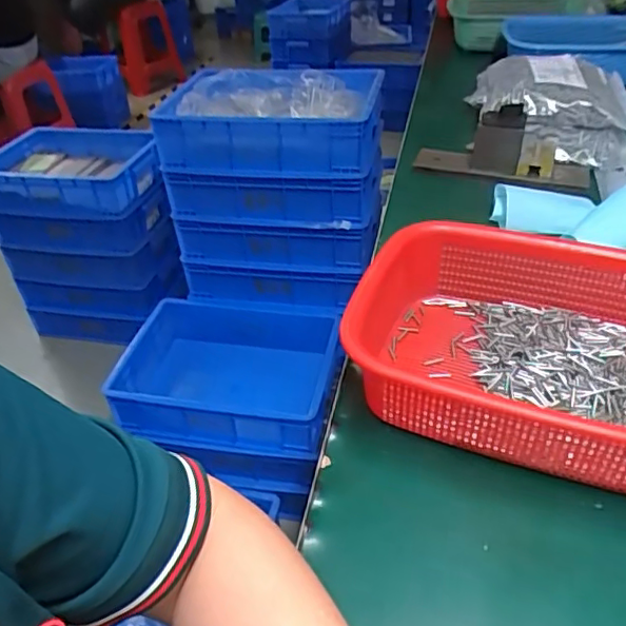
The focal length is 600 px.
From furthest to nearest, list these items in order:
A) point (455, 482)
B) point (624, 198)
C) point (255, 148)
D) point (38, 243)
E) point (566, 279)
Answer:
point (38, 243), point (255, 148), point (624, 198), point (566, 279), point (455, 482)

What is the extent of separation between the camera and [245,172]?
3.684 feet

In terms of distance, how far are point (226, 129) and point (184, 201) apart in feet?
0.611

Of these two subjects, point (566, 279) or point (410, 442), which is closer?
point (410, 442)

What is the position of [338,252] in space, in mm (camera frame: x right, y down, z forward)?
(51, -121, 1195)

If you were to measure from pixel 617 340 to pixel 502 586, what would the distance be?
0.778 ft

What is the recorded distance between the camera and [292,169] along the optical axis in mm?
1110

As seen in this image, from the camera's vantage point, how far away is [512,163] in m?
0.728

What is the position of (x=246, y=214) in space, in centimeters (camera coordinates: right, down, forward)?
(-13.1, -19.3, 117.9)

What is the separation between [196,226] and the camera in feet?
4.014

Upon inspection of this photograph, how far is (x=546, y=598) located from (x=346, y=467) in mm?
143

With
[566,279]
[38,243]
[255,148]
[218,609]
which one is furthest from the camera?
[38,243]

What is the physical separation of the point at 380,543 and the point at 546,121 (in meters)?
0.630

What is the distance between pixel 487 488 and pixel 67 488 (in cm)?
26.3

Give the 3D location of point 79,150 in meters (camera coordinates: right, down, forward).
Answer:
(-0.629, -0.439, 1.617)

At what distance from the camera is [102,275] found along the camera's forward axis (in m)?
1.588

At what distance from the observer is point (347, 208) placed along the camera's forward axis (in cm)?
113.6

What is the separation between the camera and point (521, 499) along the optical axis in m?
0.387

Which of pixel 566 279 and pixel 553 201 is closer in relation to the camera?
pixel 566 279

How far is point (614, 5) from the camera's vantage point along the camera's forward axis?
50.79 inches

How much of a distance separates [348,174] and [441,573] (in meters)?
0.841

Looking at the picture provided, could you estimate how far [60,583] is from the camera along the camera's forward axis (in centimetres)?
25.9

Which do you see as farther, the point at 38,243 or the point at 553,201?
the point at 38,243
